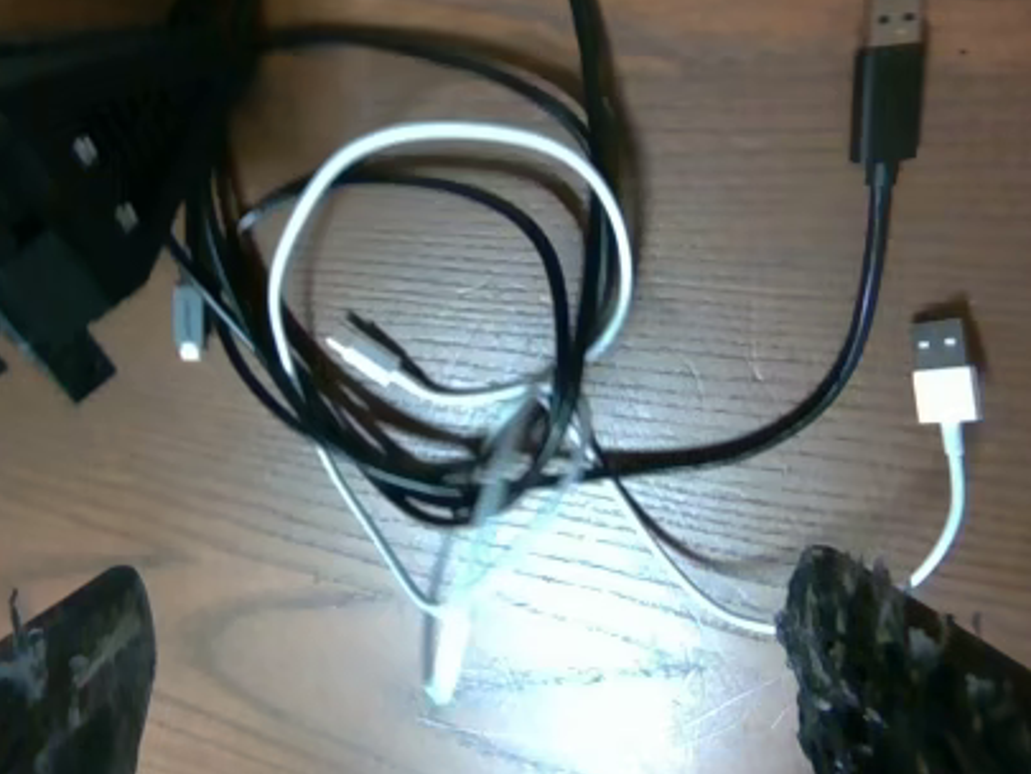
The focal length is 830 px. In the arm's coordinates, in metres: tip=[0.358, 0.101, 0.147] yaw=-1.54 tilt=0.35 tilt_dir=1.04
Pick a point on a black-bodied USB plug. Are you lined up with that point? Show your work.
Black-bodied USB plug: pixel (889, 85)
Where the gripper would land: (609, 344)
Offset right in the picture ≈ 0.064 m
Offset up in the picture ≈ 0.070 m
Picture right, in the arm's axes = (cos(yaw), sin(yaw)) = (cos(-1.54), sin(-1.54)) = (0.031, -1.000)
Picture up, in the arm's axes = (-sin(yaw), cos(yaw)) = (1.000, 0.031)
Move = offset right × picture right + offset up × picture up = 0.064 × (0.031, -1.000) + 0.070 × (1.000, 0.031) = (0.072, -0.062) m
Target = tip + move = (0.358, 0.101) + (0.072, -0.062) = (0.430, 0.039) m
Length of the move = √(0.072² + (-0.062)²) = 0.095 m
Lined up (within 0.02 m)? 0.095 ≥ 0.02, so no
